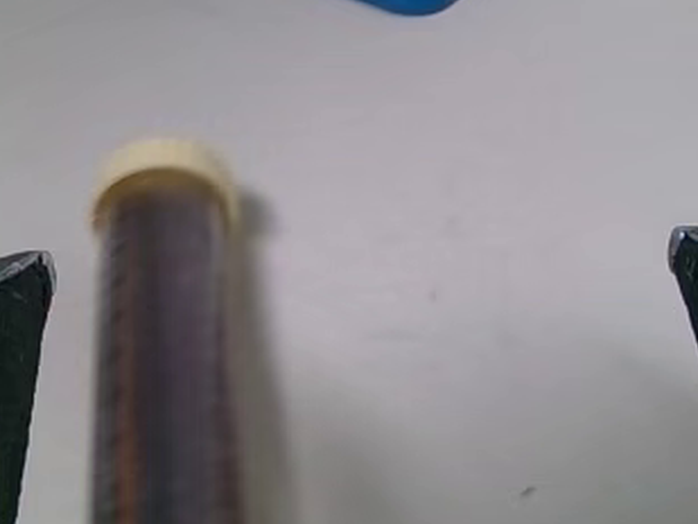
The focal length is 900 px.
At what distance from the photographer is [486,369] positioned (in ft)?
0.64

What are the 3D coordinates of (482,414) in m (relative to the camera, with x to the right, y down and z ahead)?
(0.027, 0.031, 0.187)

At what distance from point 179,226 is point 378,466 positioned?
63 mm

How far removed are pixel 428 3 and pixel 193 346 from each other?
0.587 feet

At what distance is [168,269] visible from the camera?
0.18m

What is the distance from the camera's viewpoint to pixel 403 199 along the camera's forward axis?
0.24 meters

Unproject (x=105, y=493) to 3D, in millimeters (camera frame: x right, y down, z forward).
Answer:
(-41, 38, 147)

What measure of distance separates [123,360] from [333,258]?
7.1cm

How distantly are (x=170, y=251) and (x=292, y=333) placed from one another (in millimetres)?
38

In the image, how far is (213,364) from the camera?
16.5 centimetres

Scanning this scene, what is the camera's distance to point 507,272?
0.22 meters

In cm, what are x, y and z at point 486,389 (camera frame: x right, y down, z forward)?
(2.9, 2.6, 19.1)

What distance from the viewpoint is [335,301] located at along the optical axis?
0.688 feet

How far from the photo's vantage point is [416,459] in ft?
0.59

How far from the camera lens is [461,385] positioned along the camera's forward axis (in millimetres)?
192

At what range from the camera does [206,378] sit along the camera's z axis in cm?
16.2
